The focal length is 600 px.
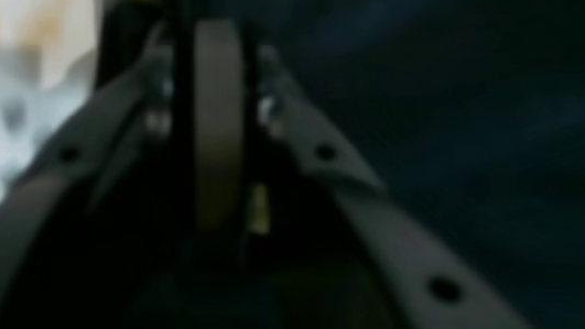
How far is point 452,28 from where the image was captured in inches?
6.24

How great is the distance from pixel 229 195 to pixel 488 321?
0.047m

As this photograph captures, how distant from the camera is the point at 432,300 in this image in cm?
6.7

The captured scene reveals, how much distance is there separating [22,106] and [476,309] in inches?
5.00

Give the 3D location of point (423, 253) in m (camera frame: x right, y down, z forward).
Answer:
(0.015, 0.010, 0.074)

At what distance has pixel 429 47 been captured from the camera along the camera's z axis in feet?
0.523

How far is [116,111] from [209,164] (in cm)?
1.8

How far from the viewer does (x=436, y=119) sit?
0.165 metres

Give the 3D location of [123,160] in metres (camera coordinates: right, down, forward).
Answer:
(-0.025, -0.001, 0.085)

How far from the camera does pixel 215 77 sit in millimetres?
102

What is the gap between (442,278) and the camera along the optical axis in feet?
0.233

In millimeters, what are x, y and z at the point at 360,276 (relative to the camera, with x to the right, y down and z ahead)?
(7, 13, 72)

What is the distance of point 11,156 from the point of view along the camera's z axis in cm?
15.5

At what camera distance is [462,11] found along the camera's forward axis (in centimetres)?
15.7

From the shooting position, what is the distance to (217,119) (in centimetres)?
9.8
